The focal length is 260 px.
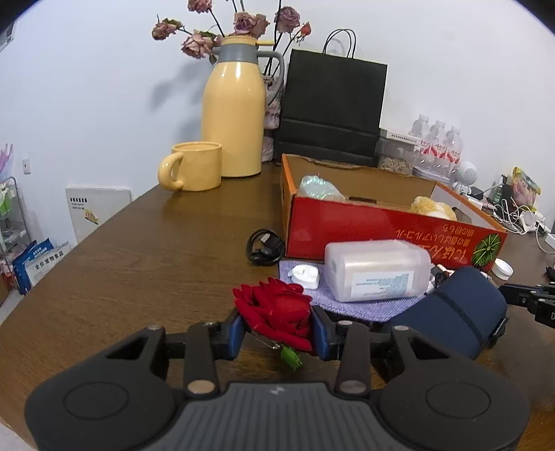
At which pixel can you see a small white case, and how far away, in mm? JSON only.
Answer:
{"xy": [305, 275], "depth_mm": 238}

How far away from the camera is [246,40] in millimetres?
393

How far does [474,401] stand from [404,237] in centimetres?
24.6

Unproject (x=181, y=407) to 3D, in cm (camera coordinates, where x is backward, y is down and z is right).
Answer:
(-5.1, 3.8, -2.3)

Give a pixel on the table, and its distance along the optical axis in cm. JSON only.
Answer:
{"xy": [145, 263], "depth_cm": 24.7}

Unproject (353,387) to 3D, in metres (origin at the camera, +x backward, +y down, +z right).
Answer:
(-0.061, 0.037, 0.021)

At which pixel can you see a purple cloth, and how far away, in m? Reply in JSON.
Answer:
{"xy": [364, 305], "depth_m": 0.207}

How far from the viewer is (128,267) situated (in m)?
0.238

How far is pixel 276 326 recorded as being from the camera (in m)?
0.123

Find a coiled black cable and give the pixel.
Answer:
(265, 246)

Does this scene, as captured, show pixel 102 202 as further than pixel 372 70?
Yes

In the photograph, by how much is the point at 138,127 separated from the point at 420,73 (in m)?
0.948

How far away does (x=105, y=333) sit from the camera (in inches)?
6.46

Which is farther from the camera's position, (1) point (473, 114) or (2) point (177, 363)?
(1) point (473, 114)

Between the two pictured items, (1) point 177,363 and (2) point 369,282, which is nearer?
(1) point 177,363

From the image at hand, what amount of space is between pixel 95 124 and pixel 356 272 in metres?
1.064

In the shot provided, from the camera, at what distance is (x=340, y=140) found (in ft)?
1.993

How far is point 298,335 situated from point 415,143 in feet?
2.039

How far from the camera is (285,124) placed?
0.608 metres

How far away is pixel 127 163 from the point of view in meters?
0.801

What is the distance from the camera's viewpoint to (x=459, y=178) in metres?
0.666

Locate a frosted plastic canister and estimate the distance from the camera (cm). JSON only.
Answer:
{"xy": [378, 269], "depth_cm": 19.3}
